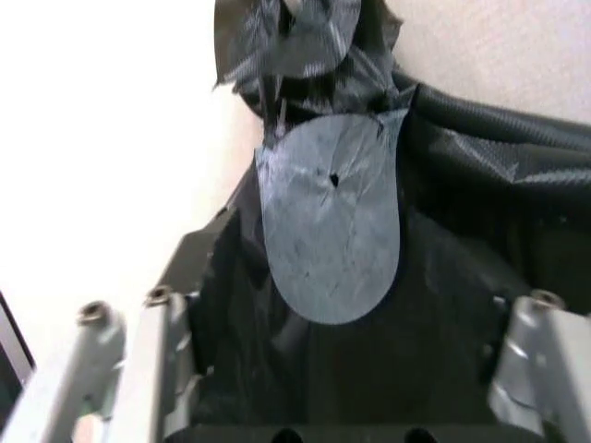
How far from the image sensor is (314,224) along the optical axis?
0.096m

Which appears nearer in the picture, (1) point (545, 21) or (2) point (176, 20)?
(1) point (545, 21)

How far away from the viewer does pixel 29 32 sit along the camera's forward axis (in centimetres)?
28.0

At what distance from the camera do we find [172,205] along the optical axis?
256 mm

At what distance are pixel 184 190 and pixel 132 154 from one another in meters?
0.059

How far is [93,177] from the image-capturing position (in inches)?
11.67

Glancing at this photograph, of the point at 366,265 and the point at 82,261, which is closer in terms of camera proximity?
the point at 366,265

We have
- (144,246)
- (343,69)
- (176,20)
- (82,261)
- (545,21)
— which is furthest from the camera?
(82,261)

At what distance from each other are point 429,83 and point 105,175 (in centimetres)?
28.4

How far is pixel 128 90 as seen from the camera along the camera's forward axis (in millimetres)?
244

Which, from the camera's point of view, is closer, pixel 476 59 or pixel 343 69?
pixel 343 69

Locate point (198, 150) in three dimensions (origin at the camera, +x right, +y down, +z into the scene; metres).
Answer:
(-0.072, -0.041, 0.227)

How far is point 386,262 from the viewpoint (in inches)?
3.81

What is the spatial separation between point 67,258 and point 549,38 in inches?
18.08

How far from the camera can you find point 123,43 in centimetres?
23.3

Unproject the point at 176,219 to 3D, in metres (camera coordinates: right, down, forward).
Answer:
(-0.100, -0.003, 0.258)

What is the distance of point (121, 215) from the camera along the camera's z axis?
293 mm

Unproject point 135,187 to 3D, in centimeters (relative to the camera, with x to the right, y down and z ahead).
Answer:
(-14.4, -2.4, 27.2)

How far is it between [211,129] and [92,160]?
6.11 inches

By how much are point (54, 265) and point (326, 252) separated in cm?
43.1

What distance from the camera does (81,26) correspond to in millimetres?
247

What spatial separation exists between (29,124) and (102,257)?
133 mm

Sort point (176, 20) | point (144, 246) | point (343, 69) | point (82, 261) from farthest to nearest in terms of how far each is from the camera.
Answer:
1. point (82, 261)
2. point (144, 246)
3. point (176, 20)
4. point (343, 69)
